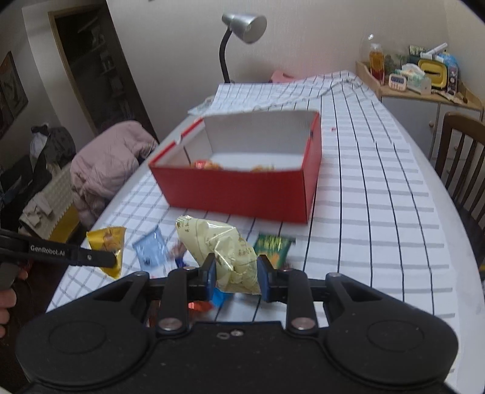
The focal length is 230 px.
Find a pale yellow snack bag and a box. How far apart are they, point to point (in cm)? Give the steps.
Pale yellow snack bag: pixel (202, 237), depth ≈ 14.9 cm
Box: pixel (285, 140), depth ≈ 47.6 cm
Offset in the image plane ≈ 20.9 cm
Depth offset = 47.6 − 14.9 = 32.7 cm
Distance = √(offset in the image plane² + depth offset²) = √(20.9² + 32.7²) = 38.8 cm
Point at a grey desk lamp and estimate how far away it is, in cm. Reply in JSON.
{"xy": [248, 26], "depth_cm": 62.8}
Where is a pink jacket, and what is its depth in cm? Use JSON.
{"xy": [106, 161], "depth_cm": 98.7}
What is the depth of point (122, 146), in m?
1.056
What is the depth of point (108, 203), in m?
1.072
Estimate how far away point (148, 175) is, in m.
0.591
